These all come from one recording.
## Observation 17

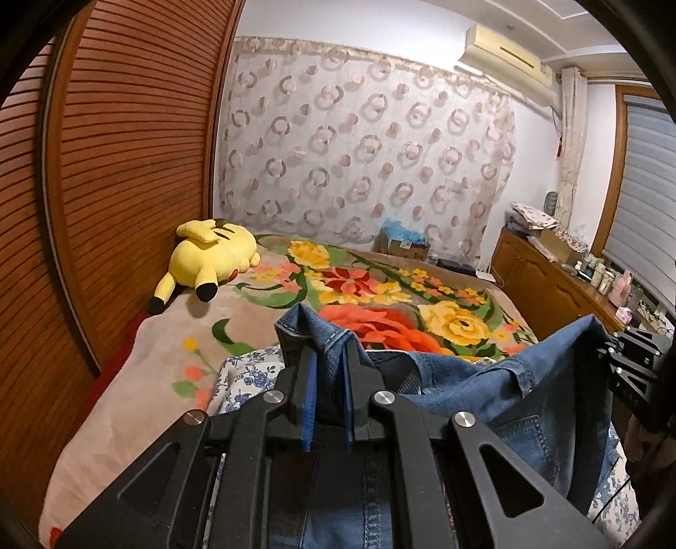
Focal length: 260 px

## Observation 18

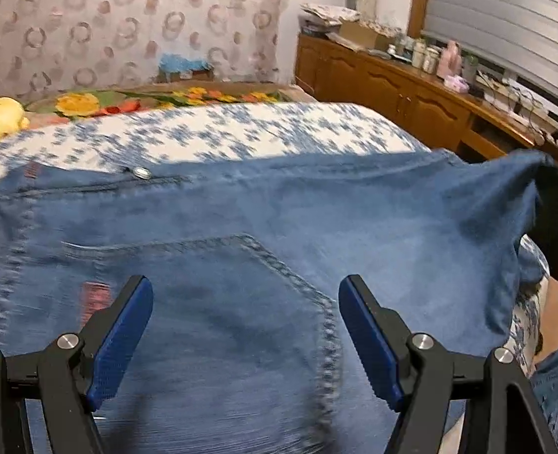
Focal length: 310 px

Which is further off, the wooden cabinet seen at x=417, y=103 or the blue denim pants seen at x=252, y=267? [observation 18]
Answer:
The wooden cabinet.
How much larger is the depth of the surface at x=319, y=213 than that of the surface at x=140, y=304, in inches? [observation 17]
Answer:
49.6 inches.
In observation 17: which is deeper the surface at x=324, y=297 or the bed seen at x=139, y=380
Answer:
The surface at x=324, y=297.
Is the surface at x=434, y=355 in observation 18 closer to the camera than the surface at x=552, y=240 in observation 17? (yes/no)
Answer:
Yes.
